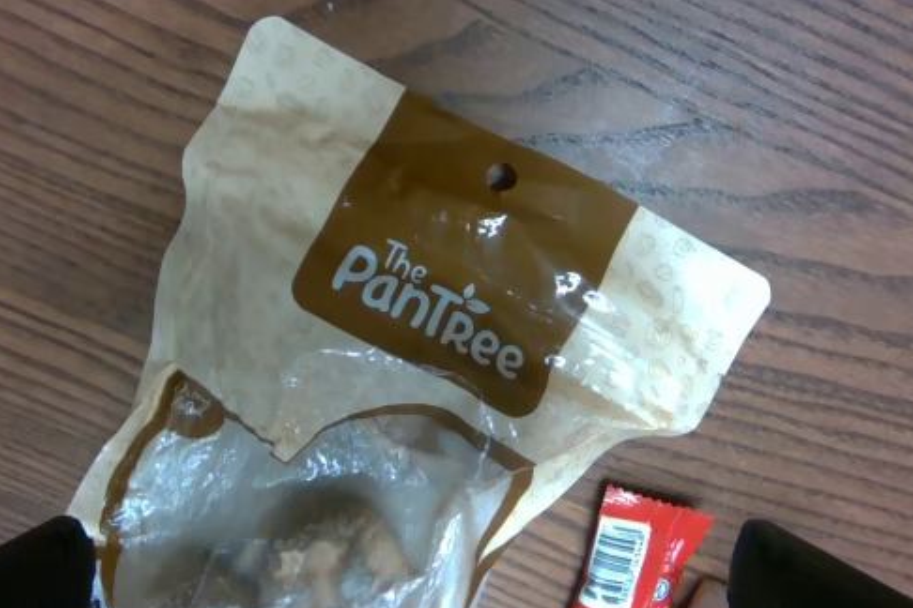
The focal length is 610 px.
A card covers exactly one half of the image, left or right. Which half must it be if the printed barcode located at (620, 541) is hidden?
right

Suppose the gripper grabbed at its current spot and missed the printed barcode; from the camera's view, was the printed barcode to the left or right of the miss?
right

